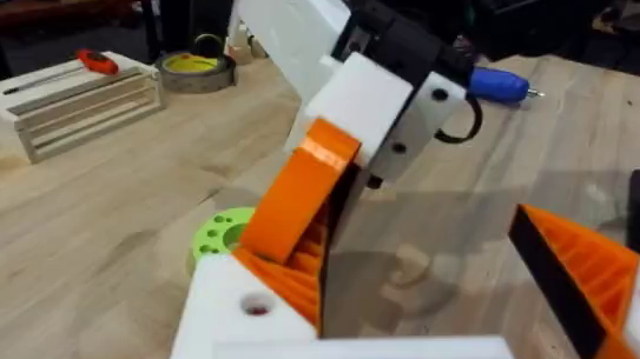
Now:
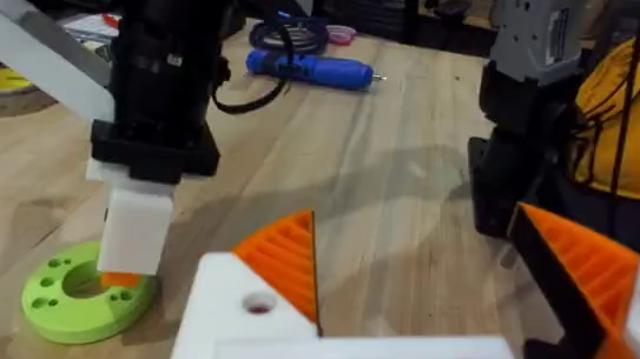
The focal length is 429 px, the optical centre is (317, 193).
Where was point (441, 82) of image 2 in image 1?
[608, 105]
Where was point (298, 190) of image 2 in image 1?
[431, 194]
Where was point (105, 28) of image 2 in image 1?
hidden
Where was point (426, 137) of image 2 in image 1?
[580, 161]
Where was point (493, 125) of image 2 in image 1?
out of view
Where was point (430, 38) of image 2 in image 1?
[602, 55]
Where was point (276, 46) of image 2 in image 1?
hidden
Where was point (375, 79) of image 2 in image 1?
[530, 94]
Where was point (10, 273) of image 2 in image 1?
[180, 221]
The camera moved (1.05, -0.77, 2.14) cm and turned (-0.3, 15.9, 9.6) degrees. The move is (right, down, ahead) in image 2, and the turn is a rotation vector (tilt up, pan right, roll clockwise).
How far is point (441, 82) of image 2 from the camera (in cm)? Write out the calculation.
Same point in image 1: (608, 105)
Lens distortion: small
With the camera's turn undone = (608, 105) rotated by (0.3, -15.9, -9.6) degrees = (443, 81)
Parallax in x = 443 − 441 = 2 px, too small to triangulate
Estimated depth ≈ 76.0 cm
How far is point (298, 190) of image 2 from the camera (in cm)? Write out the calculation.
Same point in image 1: (431, 194)
Lens distortion: small
With the camera's turn undone = (431, 194) rotated by (0.3, -15.9, -9.6) degrees = (308, 183)
Parallax in x = 308 − 298 = 10 px
Pixels from centre = 308 − 317 = -9 px
Depth = (focal length × move right − pixels from centre × move ahead) ÷ parallax = (429 × 1.05 − (-9) × 2.14) ÷ 10 = (450.45 − (-19.26)) ÷ 10 = 469.71 ÷ 10 = 47.0 cm
